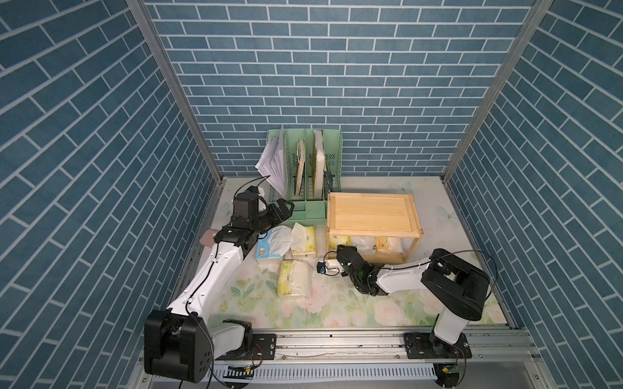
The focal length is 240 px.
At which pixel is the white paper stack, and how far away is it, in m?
(271, 163), 0.923 m
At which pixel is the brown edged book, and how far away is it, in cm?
(301, 163), 101.1 cm
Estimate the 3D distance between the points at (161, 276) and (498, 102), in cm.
139.2
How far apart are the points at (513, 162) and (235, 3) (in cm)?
104.6
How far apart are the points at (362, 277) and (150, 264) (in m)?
0.680
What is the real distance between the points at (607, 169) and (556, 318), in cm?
43.2
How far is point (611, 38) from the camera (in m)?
0.558
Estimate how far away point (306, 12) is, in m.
0.735
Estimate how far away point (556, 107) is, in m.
0.682
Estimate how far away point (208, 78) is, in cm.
88.4
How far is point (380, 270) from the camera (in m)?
0.680
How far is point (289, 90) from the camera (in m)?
0.923
